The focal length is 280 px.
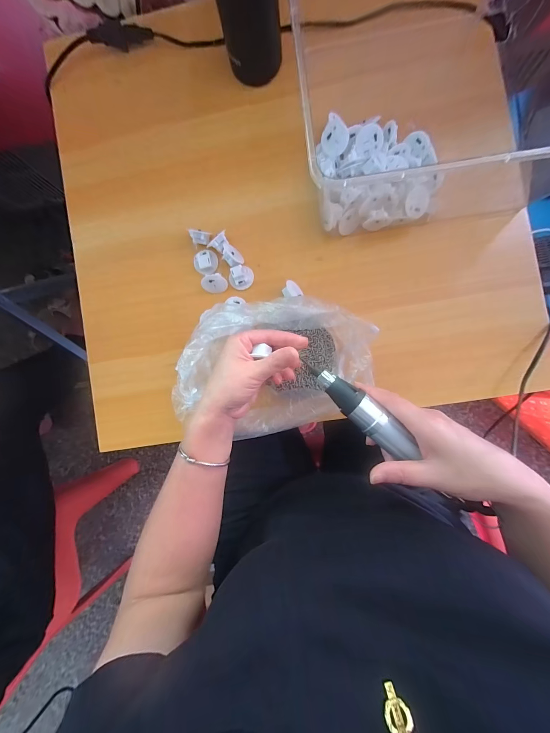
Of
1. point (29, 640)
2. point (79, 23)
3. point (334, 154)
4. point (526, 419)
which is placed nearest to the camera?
point (334, 154)

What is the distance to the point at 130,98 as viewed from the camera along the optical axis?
42.6 cm

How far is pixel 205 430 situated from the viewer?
28.1cm

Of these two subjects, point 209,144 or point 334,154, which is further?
point 209,144

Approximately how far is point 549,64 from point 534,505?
3.697 ft

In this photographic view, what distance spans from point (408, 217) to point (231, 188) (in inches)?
9.54

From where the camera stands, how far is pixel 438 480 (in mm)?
234

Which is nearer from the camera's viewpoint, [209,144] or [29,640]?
[209,144]

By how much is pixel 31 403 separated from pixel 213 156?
0.610 metres

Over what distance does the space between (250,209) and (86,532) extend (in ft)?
3.781

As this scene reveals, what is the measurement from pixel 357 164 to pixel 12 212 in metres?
1.097

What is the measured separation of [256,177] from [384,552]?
1.497 feet

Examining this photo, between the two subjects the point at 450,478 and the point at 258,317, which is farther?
the point at 258,317

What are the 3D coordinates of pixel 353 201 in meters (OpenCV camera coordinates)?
(0.094, -0.198, 0.341)

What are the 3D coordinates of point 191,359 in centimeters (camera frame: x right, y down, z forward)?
(-9.7, -0.9, 32.8)

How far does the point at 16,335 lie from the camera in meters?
0.950

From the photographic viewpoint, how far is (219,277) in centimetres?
36.8

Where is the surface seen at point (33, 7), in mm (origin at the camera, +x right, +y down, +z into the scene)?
(-363, -541, 428)

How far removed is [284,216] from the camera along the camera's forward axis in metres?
0.388

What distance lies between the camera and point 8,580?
0.518 metres

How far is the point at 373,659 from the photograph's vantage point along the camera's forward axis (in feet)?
0.556

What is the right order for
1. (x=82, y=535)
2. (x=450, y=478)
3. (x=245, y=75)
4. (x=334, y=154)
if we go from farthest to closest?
1. (x=82, y=535)
2. (x=245, y=75)
3. (x=334, y=154)
4. (x=450, y=478)

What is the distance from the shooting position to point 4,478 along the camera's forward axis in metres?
0.548
